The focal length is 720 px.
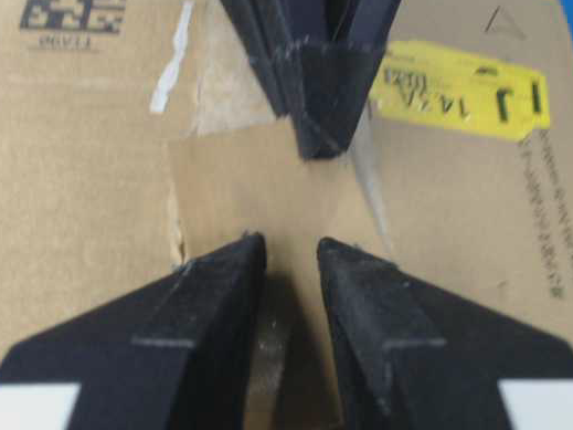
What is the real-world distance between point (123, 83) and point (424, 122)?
8.8cm

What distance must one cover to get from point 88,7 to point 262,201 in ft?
0.308

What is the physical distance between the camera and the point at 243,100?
0.208 m

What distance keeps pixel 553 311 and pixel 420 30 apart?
10.4 cm

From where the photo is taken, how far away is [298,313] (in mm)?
168

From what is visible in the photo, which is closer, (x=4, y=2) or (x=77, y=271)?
(x=77, y=271)

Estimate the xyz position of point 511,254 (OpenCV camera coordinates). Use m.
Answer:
(0.060, 0.011, 0.188)

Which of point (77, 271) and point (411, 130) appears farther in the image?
point (411, 130)

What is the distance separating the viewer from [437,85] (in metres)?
0.221

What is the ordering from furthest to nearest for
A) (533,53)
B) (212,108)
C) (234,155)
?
(533,53) → (212,108) → (234,155)

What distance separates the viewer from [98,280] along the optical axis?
17.1 cm

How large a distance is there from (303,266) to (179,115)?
6.1 centimetres

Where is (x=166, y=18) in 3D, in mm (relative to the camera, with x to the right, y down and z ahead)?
(-37, -61, 223)

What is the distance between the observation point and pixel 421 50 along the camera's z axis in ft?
0.752

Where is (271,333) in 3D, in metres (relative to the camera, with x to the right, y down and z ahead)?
(-0.004, 0.027, 0.166)

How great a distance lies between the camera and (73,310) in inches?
6.52

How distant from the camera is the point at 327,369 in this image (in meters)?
0.164

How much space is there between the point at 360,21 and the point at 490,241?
0.077 m

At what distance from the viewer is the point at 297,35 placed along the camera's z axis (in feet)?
0.453

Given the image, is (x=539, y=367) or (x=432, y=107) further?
(x=432, y=107)

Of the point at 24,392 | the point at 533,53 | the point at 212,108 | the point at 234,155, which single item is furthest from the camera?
the point at 533,53

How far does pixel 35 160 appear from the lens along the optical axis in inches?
7.42
